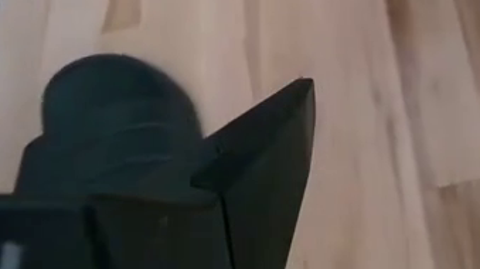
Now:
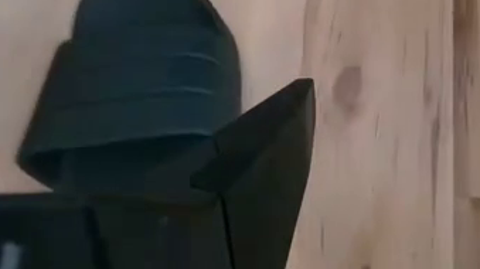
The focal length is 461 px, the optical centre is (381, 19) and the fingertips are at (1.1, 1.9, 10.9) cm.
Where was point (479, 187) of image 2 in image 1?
[443, 176]
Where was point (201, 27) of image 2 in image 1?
[148, 96]
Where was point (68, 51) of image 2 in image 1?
[39, 144]
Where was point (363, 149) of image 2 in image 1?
[325, 164]
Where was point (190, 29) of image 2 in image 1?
[138, 100]
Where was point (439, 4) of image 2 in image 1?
[370, 1]
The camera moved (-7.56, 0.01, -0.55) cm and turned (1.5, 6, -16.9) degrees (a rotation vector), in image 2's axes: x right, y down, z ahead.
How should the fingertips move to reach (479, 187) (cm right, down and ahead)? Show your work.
Match in image 1: (443, 176)
Lens distortion: small
Corrected for the turn = (443, 176) rotated by (-1.5, -6, 16.9) degrees = (345, 193)
Shift in x = 345 - 479 = -134 px
Pixels from centre = 345 - 381 = -36 px
Depth = (focal length * move right - pixels from centre * move ahead) / shift = (461 * (-7.56) - (-36) * (-0.55)) / (-134) = (-3485.16 - 19.8) / (-134) = -3504.96 / (-134) = 26.2 cm
Right of the camera = (x - centre x) * depth / focal length = (479 - 381) * 26.2 / 461 = 5.6 cm
Down from the camera = (y - centre y) * depth / focal length = (187 - 19) * 26.2 / 461 = 9.5 cm
From the fingertips = (right, down, depth) - fingertips = (5.6, 9.5, 26.2) - (1.1, 1.9, 10.9) = (4.5, 7.6, 15.3) cm
Would the fingertips close on that exact spot? no
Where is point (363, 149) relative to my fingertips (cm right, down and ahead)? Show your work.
Match in image 1: (325, 164)
Lens distortion: small
Corrected for the turn = (325, 164) rotated by (-1.5, -6, 16.9) degrees = (232, 150)
Shift in x = 232 - 363 = -131 px
Pixels from centre = 232 - 381 = -149 px
Depth = (focal length * move right - pixels from centre * move ahead) / shift = (461 * (-7.56) - (-149) * (-0.55)) / (-131) = (-3485.16 - 81.95) / (-131) = -3567.11 / (-131) = 27.2 cm
Right of the camera = (x - centre x) * depth / focal length = (363 - 381) * 27.2 / 461 = -1.1 cm
Down from the camera = (y - centre y) * depth / focal length = (149 - 19) * 27.2 / 461 = 7.7 cm
From the fingertips = (right, down, depth) - fingertips = (-1.1, 7.7, 27.2) - (1.1, 1.9, 10.9) = (-2.2, 5.8, 16.3) cm
Would the fingertips close on that exact spot? no
